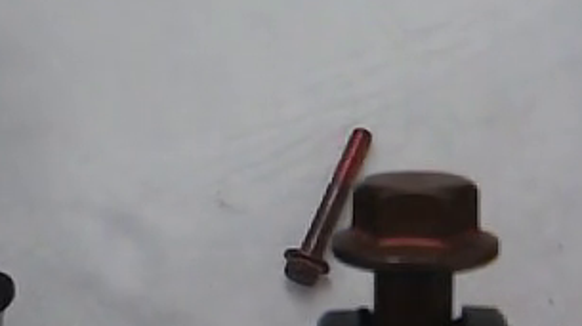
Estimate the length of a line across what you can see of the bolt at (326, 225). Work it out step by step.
True span ≈ 6.6 cm
Edges: (296, 281), (367, 152)
Span in the image = √((367 - 296)² + (281 - 152)²) = 147 px
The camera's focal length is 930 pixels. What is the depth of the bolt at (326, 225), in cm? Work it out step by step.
Depth = focal length · true span / span in the image = 930 · 6.6 / 147 = 41.8 cm
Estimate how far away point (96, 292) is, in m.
0.393
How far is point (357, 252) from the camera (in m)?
0.099
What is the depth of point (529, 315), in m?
0.398
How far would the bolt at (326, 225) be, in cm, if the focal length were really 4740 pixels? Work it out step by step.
Depth = focal length · true span / span in the image = 4740 · 6.6 / 147 = 212.8 cm
